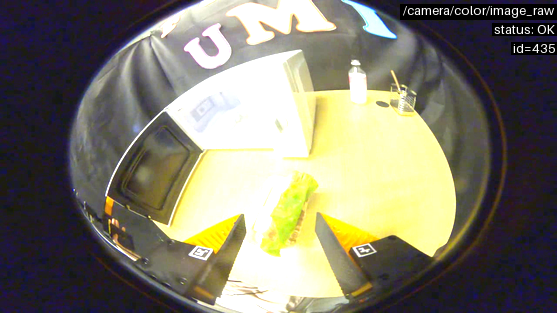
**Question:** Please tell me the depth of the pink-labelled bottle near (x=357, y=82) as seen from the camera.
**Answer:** approximately 12.8 inches

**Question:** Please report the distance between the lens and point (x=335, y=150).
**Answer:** approximately 12.5 inches

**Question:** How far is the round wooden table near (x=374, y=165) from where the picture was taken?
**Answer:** approximately 10.0 inches

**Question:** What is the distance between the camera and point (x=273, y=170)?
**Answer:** approximately 13.2 inches

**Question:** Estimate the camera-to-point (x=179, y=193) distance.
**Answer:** approximately 14.9 inches

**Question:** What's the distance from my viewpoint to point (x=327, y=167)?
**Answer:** approximately 11.6 inches

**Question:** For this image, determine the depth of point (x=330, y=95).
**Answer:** approximately 19.2 inches

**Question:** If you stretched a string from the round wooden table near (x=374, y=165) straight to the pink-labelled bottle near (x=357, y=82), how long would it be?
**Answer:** approximately 11.9 inches

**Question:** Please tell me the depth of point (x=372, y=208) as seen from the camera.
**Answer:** approximately 7.9 inches

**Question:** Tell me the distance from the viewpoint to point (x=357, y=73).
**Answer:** approximately 11.9 inches

